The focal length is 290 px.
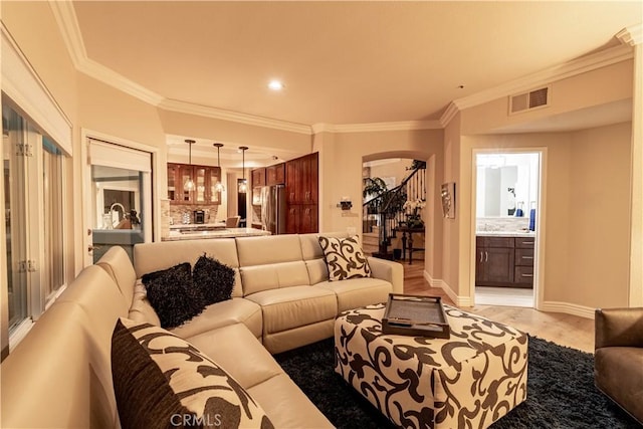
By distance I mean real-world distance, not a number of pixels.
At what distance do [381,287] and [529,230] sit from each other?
3724mm

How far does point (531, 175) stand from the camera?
17.9 ft

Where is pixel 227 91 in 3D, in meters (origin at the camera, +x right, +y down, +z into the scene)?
(-1.14, -1.49, 3.52)

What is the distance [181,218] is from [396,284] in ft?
21.6

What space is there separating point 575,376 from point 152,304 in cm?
314

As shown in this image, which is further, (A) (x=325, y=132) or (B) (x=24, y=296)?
(A) (x=325, y=132)

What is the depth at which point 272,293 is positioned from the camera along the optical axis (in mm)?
2672

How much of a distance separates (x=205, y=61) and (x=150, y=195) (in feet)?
6.19

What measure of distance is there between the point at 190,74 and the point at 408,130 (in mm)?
3300

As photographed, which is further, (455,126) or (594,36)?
(455,126)

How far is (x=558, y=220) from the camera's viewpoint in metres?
3.68

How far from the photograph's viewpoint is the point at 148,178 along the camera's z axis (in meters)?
3.68

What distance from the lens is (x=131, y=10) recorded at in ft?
6.73

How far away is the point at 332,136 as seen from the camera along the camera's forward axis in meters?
4.93

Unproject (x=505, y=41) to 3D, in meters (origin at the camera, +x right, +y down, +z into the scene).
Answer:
(1.54, -1.44, 2.42)

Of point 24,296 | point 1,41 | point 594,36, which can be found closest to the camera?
point 1,41

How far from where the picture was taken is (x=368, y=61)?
2783 millimetres

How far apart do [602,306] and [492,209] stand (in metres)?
2.62

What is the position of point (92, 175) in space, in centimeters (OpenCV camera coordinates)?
(-249, -43, 316)

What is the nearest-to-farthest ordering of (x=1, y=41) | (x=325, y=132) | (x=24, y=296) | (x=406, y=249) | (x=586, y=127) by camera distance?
(x=1, y=41), (x=24, y=296), (x=586, y=127), (x=325, y=132), (x=406, y=249)

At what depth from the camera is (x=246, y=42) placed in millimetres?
2451

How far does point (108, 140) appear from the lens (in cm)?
304

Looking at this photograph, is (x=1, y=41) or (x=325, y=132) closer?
(x=1, y=41)
